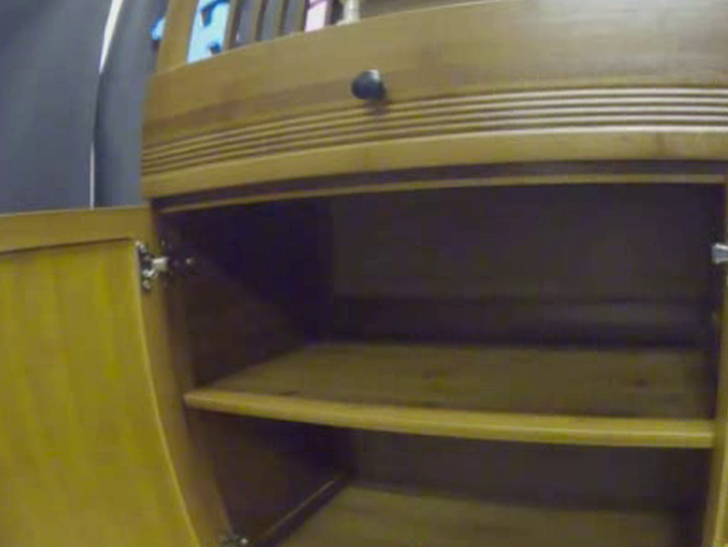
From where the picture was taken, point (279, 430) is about 79.4 cm away.
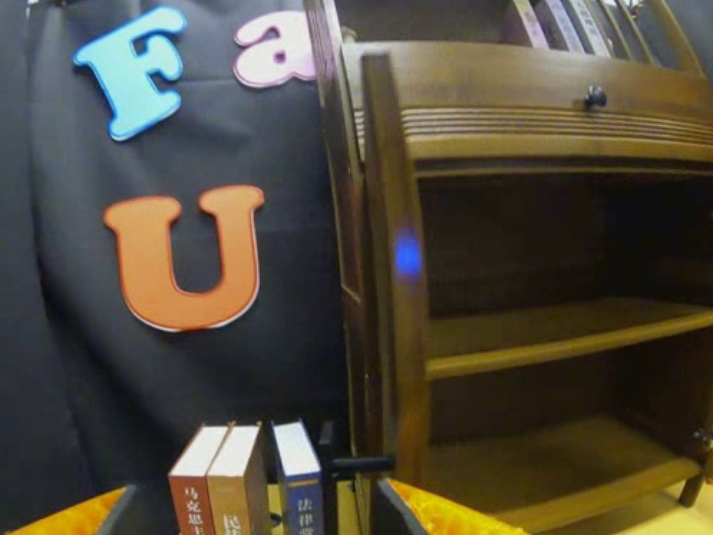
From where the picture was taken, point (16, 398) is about 56.5 cm away.
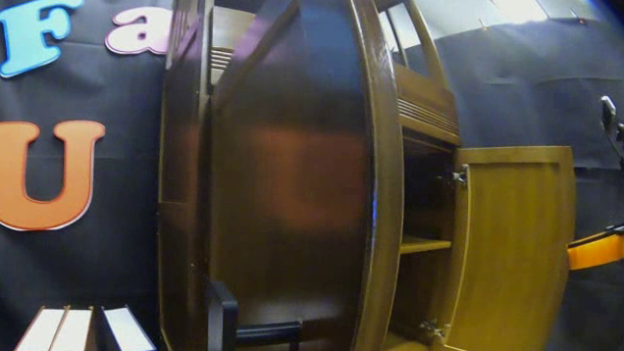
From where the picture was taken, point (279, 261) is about 16.9 cm away.
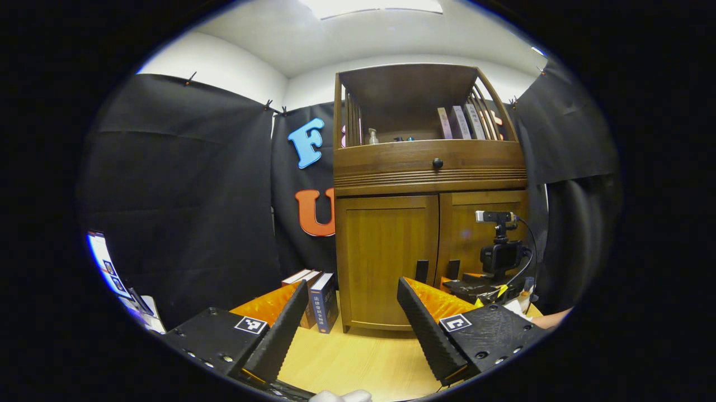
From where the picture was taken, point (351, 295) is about 44.6 cm away.
